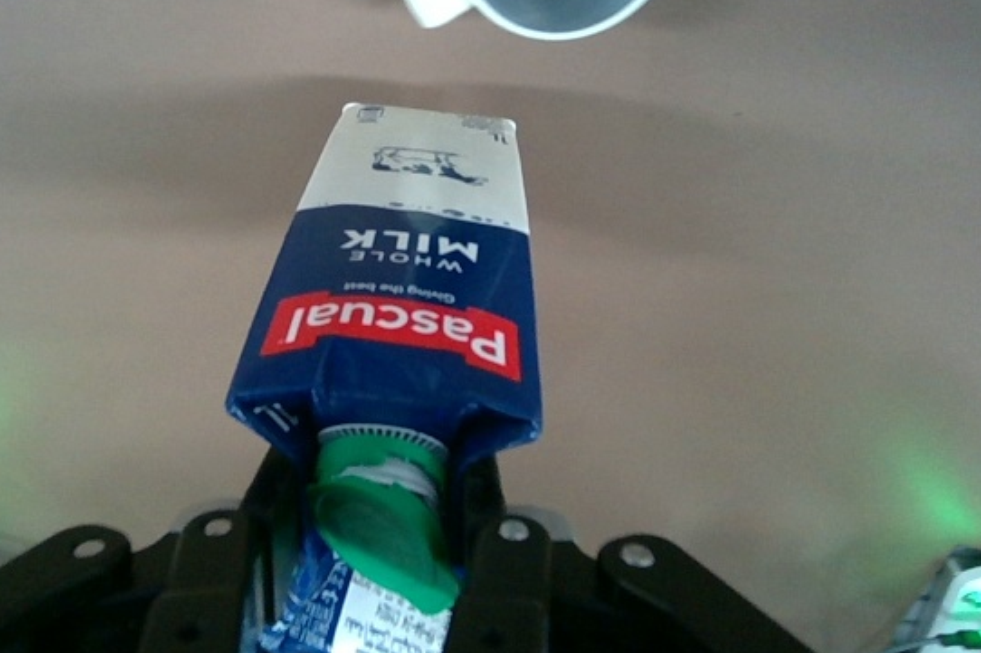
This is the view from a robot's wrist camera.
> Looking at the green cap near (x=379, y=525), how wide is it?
2.3 cm
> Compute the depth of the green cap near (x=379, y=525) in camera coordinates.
13.1 cm
